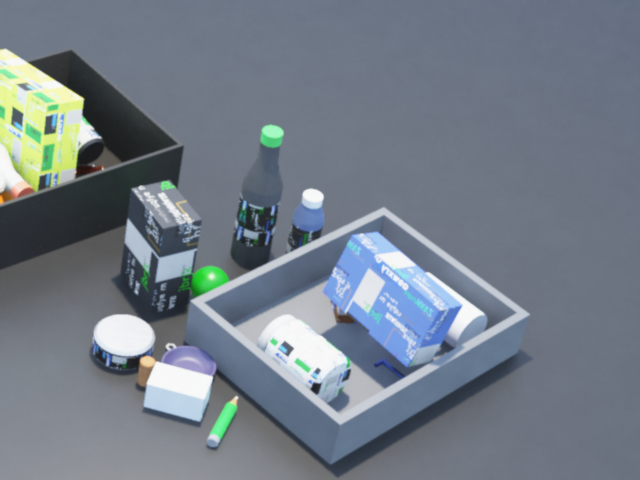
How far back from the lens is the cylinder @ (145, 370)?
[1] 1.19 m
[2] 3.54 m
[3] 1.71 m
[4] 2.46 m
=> 4
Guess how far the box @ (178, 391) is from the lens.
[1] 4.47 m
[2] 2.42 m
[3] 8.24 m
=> 2
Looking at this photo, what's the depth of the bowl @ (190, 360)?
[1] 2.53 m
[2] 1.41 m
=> 1
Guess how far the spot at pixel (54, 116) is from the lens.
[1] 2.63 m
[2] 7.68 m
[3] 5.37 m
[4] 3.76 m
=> 1
